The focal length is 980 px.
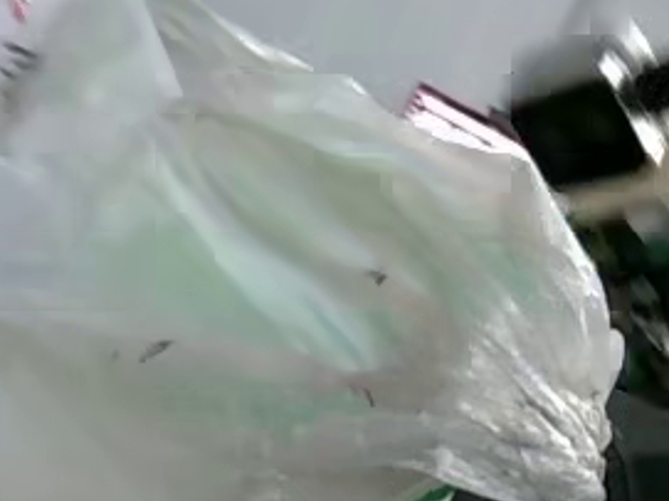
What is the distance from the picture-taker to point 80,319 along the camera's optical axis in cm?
10.9

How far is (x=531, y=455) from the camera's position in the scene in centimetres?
7.4

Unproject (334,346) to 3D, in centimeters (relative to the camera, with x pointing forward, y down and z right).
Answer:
(9.5, 1.0, 0.0)

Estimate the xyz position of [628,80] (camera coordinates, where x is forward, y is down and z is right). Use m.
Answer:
(0.289, -0.051, 0.089)

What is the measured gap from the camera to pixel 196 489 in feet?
0.332

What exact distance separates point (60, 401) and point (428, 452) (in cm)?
4.9

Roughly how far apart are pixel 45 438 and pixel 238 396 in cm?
2.6

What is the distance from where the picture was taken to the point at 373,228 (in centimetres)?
10.0

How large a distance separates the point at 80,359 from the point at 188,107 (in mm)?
33

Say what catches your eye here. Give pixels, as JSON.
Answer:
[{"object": "film bunched", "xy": [225, 327]}]

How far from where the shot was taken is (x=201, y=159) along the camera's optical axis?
0.115 m

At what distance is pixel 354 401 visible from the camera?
0.091m

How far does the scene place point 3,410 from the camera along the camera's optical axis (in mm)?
114

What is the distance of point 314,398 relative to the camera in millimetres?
94
